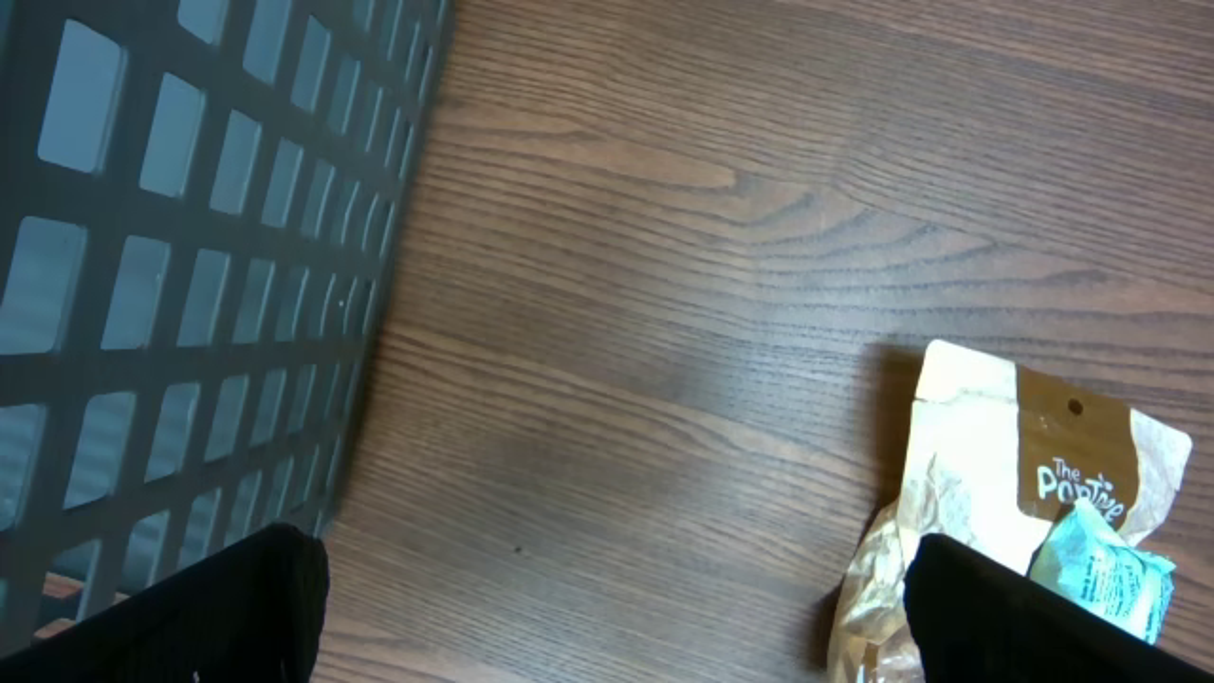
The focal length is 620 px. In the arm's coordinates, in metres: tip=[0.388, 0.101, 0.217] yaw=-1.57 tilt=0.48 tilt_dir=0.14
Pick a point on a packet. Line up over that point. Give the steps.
Packet: at (1110, 577)
Where the gripper would land: (636, 416)
Error right in the picture ≈ 0.186 m
Error up in the picture ≈ -0.052 m
Picture right, in the arm's axes = (cos(yaw), sin(yaw)) = (cos(-1.57), sin(-1.57)) = (0.001, -1.000)
Picture up, in the arm's axes = (-sin(yaw), cos(yaw)) = (1.000, 0.001)
Move = error right × picture right + error up × picture up = 0.186 × (0.001, -1.000) + (-0.052) × (1.000, 0.001) = (-0.052, -0.186) m
Target = tip + move = (0.388, 0.101) + (-0.052, -0.186) = (0.336, -0.085) m
Distance to move = √((-0.052)² + (-0.186)²) = 0.193 m
Lined up already (within 0.02 m)? 0.193 ≥ 0.02, so no
